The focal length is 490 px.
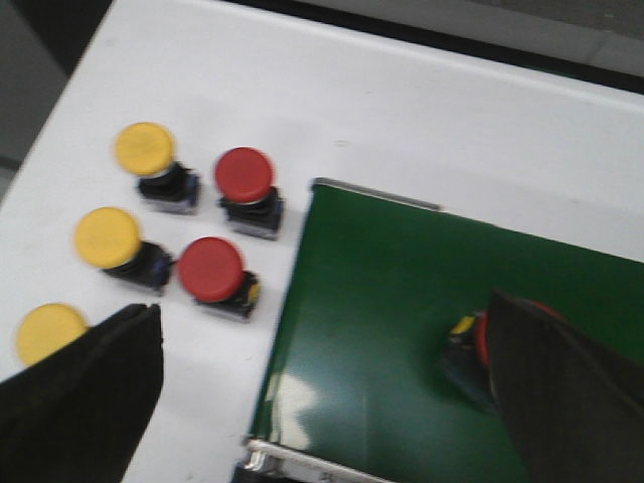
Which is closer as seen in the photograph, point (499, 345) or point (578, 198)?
point (499, 345)

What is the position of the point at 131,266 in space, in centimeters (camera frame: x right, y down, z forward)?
(-11.5, 2.8, 29.7)

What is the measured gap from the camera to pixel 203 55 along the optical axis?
1.398ft

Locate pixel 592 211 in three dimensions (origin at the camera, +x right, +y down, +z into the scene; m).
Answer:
(0.201, -0.005, 0.371)

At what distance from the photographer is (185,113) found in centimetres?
40.2

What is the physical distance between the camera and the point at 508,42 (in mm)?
418

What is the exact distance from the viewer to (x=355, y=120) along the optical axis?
15.81 inches

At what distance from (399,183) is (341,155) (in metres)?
0.051

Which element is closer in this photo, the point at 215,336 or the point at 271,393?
the point at 271,393

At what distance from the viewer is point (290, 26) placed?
440mm

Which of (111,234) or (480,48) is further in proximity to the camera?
(480,48)

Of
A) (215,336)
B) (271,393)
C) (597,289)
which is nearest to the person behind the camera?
(271,393)

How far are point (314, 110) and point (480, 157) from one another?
0.138 meters

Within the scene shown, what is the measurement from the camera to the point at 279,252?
355mm

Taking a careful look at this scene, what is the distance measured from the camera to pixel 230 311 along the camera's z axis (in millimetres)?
309

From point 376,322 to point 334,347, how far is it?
0.027 metres

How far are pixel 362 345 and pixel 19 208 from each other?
0.276 m

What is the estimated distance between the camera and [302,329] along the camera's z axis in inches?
10.60

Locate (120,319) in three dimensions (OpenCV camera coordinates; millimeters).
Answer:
(-37, 18, 91)

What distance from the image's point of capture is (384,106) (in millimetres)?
407

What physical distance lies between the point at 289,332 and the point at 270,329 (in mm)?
70

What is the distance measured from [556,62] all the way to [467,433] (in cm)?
32.2

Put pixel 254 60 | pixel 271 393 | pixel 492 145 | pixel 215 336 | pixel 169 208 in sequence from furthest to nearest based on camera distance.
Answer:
pixel 254 60, pixel 492 145, pixel 169 208, pixel 215 336, pixel 271 393
